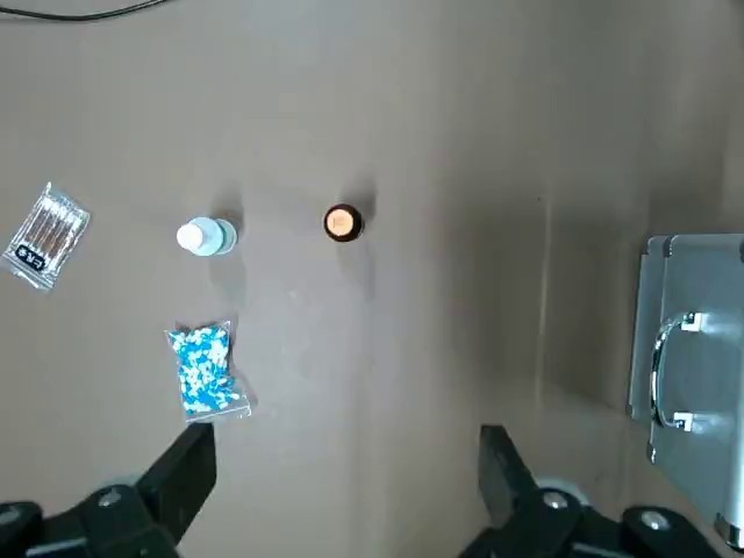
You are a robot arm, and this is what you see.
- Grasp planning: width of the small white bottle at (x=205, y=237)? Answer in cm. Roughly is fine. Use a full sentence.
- The real width of the small white bottle at (x=205, y=237) is roughly 4 cm.
